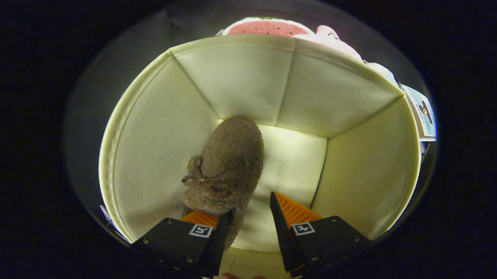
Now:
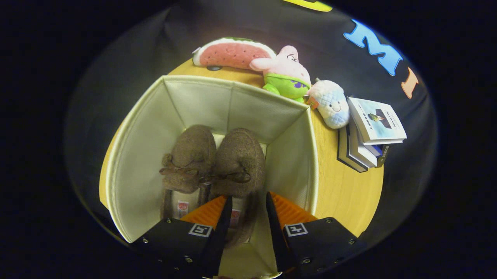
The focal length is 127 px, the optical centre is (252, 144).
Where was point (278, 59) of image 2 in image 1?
[320, 36]
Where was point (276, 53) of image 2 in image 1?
[314, 32]
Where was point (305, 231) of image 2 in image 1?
on the gripper
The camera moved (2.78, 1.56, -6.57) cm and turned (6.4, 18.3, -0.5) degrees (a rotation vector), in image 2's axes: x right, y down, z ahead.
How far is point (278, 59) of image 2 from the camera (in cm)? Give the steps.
Match in image 1: (320, 36)
Lens distortion: too large to triangulate
Depth by eye: about 28.7 cm
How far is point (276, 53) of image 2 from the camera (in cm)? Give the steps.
Match in image 1: (314, 32)
Lens distortion: too large to triangulate
Depth by eye: about 30.8 cm
